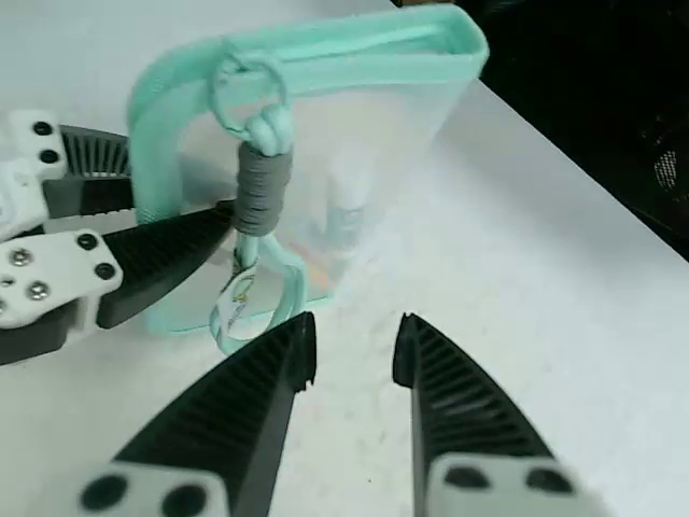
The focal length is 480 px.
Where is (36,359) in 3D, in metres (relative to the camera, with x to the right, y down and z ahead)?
(-0.185, 0.057, 0.279)

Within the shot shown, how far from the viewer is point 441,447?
0.087 m

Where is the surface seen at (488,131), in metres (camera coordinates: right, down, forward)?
(0.112, -0.110, 0.419)

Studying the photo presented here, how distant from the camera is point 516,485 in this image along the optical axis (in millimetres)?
76

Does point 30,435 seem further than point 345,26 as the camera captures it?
Yes

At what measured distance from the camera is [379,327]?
13.23 inches

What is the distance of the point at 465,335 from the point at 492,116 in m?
0.199

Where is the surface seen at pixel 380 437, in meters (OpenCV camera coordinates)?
(0.014, 0.113, 0.307)

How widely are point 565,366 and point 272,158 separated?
11.67 inches

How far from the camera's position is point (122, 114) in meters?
0.356

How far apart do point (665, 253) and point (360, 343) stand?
0.930ft

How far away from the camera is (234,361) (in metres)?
0.114

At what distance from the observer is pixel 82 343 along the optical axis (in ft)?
0.948

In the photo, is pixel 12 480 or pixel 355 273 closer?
pixel 12 480

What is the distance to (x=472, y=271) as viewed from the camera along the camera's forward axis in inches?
14.56

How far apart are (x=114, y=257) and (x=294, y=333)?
0.067 meters

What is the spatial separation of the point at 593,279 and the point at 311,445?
25.7 cm

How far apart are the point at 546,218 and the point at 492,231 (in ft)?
0.171

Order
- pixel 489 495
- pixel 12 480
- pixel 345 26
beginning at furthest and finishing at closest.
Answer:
pixel 12 480, pixel 345 26, pixel 489 495

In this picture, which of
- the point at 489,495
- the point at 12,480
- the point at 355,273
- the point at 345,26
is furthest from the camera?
the point at 355,273

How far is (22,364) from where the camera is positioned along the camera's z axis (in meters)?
0.276

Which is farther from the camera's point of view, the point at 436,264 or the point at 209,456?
the point at 436,264

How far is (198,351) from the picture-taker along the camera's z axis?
0.303m
